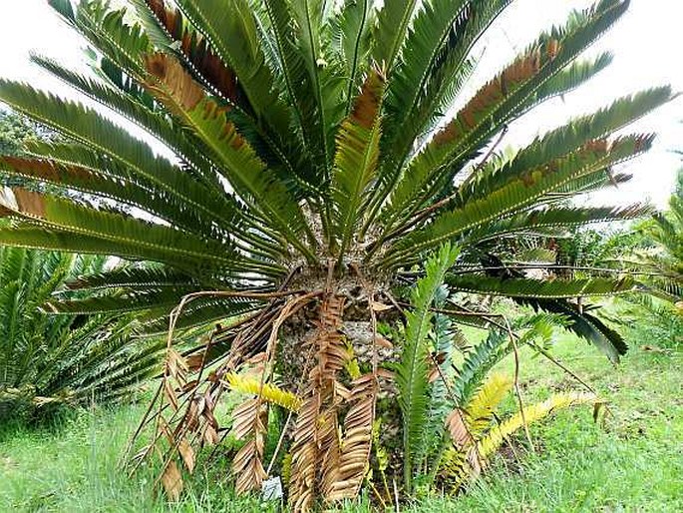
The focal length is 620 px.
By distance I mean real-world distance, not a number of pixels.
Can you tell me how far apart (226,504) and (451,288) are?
165 centimetres

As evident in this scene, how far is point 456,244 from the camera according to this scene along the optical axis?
301 centimetres

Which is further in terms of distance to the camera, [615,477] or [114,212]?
[114,212]

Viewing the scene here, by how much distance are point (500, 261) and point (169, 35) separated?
2.28m

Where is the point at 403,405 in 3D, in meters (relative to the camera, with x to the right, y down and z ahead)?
(0.27, 0.66, 2.73)

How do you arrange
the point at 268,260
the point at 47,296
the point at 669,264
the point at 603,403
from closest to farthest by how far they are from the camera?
the point at 603,403, the point at 268,260, the point at 47,296, the point at 669,264

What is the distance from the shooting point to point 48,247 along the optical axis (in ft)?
9.66

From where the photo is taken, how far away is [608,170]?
286 centimetres

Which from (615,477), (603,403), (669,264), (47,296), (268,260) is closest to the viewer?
(615,477)

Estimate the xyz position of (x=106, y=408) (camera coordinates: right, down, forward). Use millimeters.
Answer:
(-1963, 1269, 5164)

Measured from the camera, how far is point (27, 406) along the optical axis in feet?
16.5

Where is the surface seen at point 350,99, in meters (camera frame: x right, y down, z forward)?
(0.04, -0.79, 3.10)

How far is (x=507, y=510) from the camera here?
223 centimetres

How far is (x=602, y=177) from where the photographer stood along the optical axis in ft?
10.3

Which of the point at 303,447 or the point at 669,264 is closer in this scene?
the point at 303,447

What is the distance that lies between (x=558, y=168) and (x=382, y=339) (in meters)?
1.13

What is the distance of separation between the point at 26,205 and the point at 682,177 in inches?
225

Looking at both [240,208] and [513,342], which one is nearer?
[513,342]

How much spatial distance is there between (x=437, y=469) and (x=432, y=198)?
146 cm

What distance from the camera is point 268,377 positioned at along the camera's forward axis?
2838 millimetres

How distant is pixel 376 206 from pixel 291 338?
0.85 metres

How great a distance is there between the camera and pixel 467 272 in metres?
3.73

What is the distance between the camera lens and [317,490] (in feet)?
8.72
